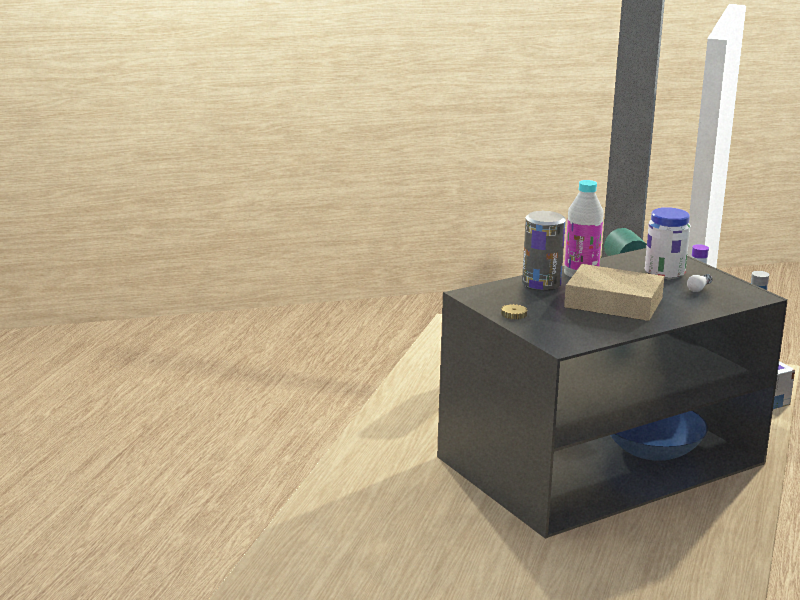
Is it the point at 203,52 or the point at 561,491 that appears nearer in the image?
the point at 561,491

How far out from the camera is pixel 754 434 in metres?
2.434

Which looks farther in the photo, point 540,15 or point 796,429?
point 540,15

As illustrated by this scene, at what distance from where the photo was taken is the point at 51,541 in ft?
11.302

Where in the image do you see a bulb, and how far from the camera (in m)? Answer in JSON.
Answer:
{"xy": [698, 282], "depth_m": 2.321}

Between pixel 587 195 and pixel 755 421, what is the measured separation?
0.498m

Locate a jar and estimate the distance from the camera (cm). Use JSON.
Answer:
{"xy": [667, 242], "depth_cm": 236.1}

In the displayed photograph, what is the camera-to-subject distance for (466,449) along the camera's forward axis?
2342 millimetres

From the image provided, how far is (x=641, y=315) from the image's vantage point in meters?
2.219

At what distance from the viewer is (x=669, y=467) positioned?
240.3 centimetres

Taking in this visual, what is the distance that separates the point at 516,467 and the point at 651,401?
259mm

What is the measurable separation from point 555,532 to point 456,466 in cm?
24.8

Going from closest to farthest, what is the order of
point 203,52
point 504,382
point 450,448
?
point 504,382
point 450,448
point 203,52

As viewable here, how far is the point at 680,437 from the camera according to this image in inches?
97.69

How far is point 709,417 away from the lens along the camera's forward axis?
8.283 feet

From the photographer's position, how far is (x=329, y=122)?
4689 millimetres

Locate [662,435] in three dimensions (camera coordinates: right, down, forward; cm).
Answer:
(47.0, 24.3, 250.0)

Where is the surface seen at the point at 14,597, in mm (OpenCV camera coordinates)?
(-890, 687, 3221)

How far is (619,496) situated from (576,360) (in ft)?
0.858
